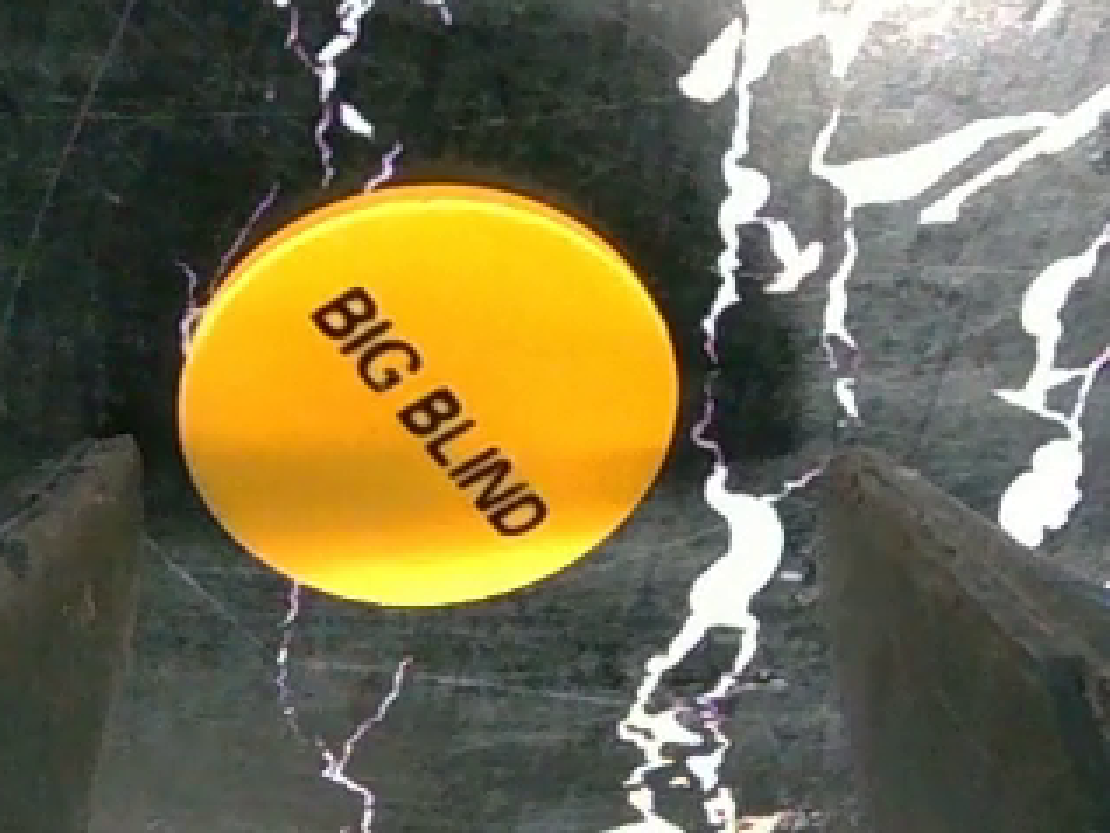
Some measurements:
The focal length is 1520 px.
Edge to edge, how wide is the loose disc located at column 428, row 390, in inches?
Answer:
1.9in wide.
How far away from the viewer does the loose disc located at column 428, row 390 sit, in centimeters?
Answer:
Its depth is about 14.2cm.
